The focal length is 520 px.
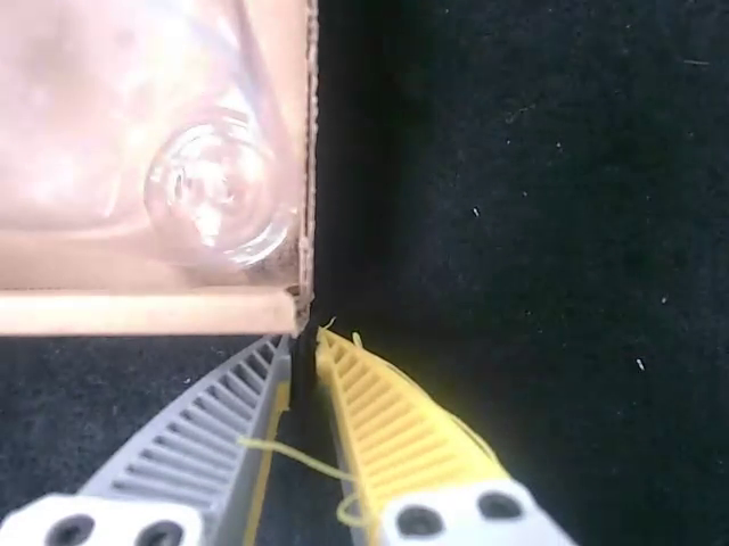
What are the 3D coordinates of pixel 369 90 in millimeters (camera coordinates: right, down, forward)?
(5, -49, 145)

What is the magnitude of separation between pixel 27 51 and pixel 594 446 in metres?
0.187

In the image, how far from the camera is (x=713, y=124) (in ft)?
0.469

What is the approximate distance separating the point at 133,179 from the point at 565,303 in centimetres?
12.0

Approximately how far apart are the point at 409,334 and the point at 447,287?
0.017m

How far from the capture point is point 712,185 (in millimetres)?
142

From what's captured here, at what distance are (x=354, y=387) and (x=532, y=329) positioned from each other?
57 mm

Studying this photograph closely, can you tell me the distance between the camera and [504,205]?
0.142 meters

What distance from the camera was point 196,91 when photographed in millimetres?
138

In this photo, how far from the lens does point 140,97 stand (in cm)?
13.8

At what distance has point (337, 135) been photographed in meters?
0.144

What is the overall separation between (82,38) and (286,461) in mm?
127

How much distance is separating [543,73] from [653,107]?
0.031m

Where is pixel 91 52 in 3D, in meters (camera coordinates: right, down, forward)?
(-0.069, -0.057, 0.139)

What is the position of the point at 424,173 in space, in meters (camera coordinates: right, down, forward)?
(0.020, -0.026, 0.143)

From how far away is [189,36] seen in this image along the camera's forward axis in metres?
0.140

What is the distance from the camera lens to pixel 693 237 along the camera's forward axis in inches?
5.54

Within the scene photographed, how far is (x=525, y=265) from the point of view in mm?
141
